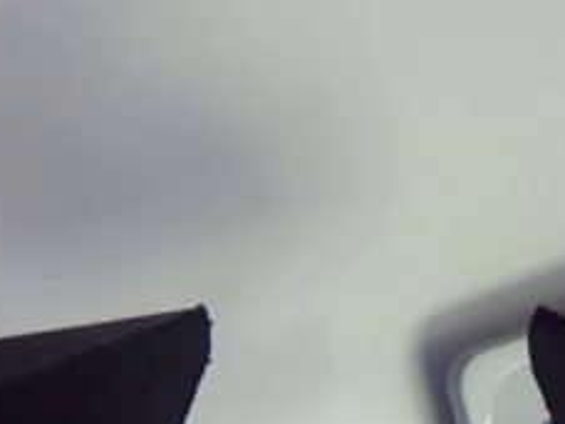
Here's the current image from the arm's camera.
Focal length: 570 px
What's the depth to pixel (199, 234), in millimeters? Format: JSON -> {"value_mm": 216}
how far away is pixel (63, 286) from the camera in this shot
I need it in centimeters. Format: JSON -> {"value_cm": 20.6}
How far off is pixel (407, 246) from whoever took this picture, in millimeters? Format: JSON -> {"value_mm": 225}
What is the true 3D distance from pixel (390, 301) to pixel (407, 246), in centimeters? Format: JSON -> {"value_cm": 2.4}
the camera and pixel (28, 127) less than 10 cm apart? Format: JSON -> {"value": false}
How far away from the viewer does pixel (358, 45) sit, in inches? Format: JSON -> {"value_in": 9.4}
